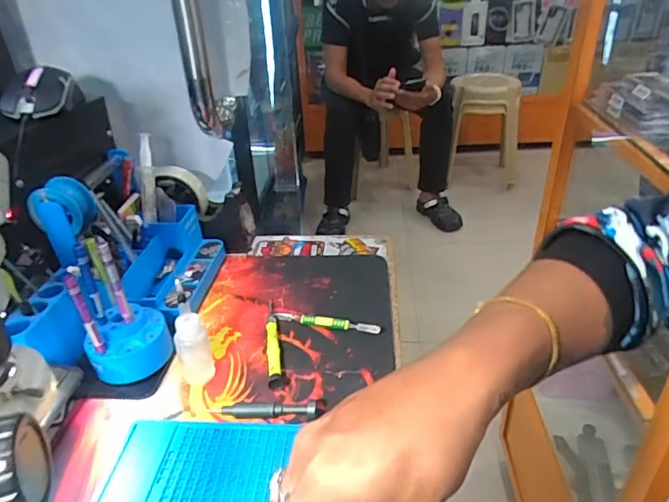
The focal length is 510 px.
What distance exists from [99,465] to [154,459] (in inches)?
1.69

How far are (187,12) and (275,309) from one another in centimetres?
34.1

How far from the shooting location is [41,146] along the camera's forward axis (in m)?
0.52

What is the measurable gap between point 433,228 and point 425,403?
2026mm

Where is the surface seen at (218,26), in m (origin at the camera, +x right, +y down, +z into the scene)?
(-0.139, -0.268, 0.606)

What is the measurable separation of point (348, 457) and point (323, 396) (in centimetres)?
22.8

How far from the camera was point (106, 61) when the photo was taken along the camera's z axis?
66.2cm

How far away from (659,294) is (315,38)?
2462 mm

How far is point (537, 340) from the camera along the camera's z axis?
11.22 inches

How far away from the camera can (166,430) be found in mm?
434

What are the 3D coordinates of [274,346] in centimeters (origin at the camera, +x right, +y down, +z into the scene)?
(-6.0, 9.6, 50.5)

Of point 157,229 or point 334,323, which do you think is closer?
point 334,323

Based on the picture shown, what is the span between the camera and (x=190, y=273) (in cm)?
60.1

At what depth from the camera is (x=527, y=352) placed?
27.6cm

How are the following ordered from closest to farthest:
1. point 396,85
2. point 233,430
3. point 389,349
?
1. point 233,430
2. point 389,349
3. point 396,85

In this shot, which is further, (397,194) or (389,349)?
(397,194)

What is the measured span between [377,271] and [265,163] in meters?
1.70

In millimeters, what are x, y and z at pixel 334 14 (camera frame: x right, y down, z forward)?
(1, -865, 1855)

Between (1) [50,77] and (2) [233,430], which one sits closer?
(2) [233,430]

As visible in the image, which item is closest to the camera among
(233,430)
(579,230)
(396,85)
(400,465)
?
(400,465)

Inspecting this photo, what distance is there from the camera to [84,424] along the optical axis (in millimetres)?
443

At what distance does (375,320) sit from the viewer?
0.54m

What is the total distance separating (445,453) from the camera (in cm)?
23.8
